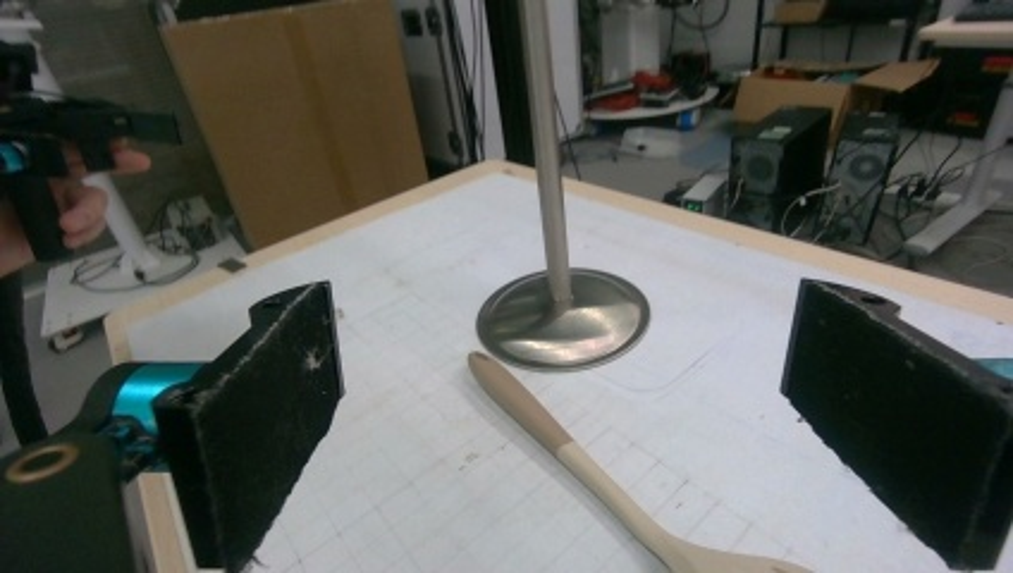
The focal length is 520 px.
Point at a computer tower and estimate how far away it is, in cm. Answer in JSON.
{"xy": [870, 130], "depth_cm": 156.5}
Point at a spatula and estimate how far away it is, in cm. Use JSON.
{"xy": [581, 466], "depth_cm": 30.6}
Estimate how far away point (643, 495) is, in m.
0.294
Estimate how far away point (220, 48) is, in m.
1.627
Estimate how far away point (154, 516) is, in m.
0.329
